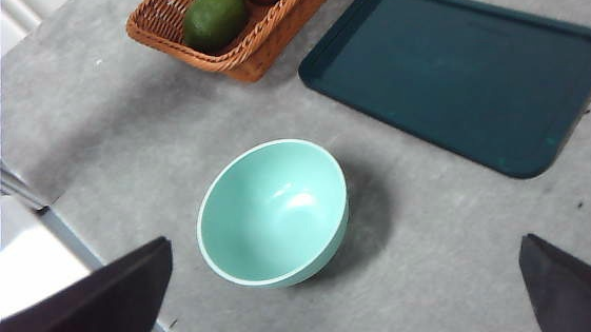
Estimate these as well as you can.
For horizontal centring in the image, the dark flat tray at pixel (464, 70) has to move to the left.
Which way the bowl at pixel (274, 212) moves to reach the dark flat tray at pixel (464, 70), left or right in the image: right.
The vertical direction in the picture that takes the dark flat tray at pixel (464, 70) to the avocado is up.
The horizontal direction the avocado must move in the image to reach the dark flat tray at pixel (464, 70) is right.
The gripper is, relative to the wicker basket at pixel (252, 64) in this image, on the right.
